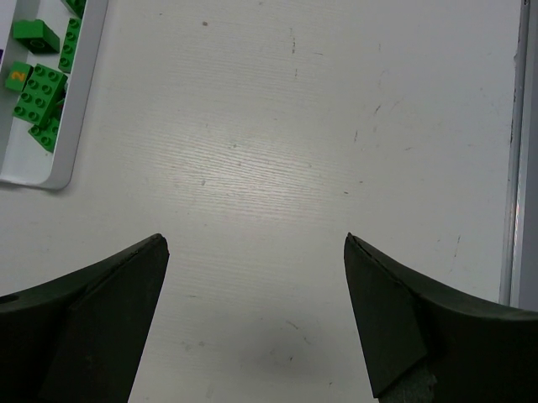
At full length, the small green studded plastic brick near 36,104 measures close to 6.2 cm.
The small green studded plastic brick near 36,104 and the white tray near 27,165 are 7.6 cm apart.
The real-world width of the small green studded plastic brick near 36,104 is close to 3.5 cm.
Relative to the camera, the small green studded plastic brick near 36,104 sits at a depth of 34.5 cm.
